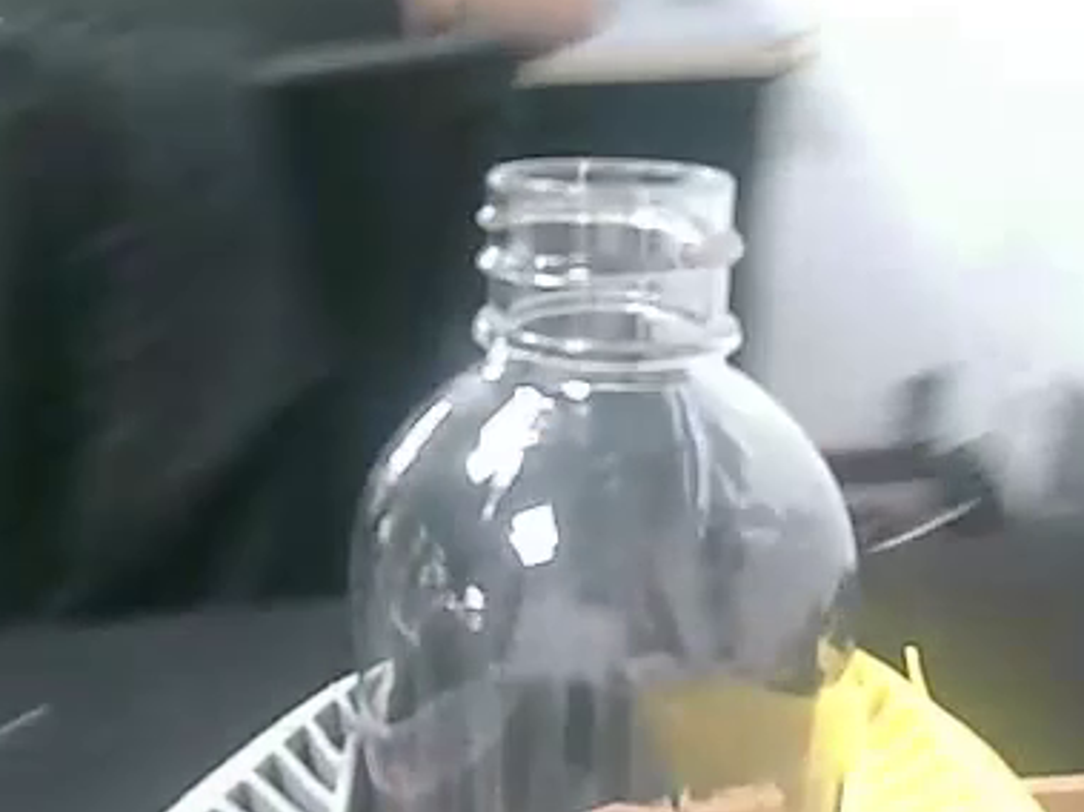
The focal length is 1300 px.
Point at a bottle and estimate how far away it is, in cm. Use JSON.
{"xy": [602, 547], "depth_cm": 9.5}
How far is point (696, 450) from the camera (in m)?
0.095
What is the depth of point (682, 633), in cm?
9.5
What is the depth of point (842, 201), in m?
1.770
